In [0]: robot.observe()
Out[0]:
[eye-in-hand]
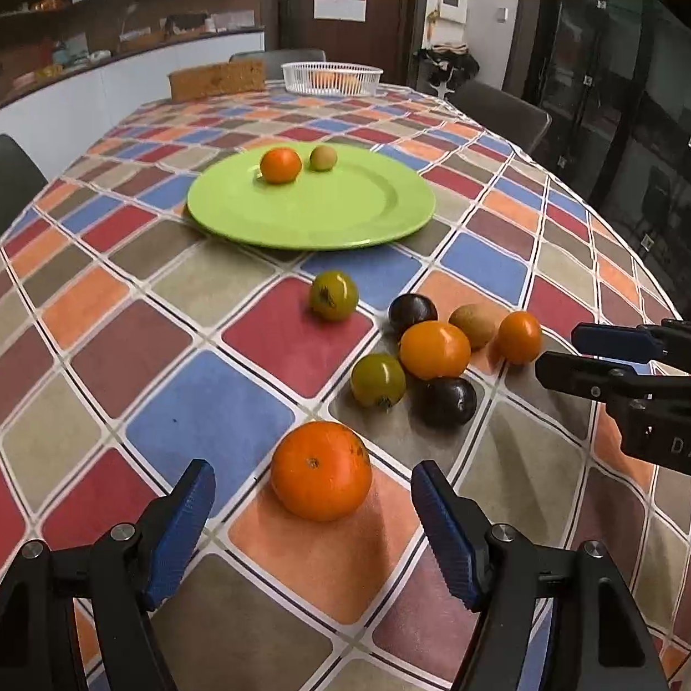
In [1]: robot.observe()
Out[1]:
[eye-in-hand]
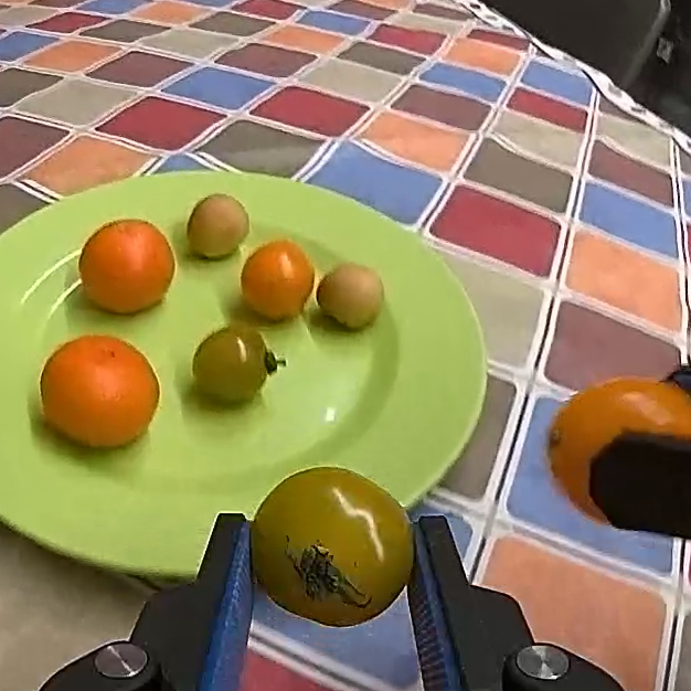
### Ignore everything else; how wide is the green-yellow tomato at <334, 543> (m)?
0.028m

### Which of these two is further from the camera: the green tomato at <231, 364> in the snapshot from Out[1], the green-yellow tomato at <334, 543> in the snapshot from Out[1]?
The green tomato

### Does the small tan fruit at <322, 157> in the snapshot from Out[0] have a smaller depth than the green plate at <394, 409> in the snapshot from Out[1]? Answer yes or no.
No

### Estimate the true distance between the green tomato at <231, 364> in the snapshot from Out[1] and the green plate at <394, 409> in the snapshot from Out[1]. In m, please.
0.061m

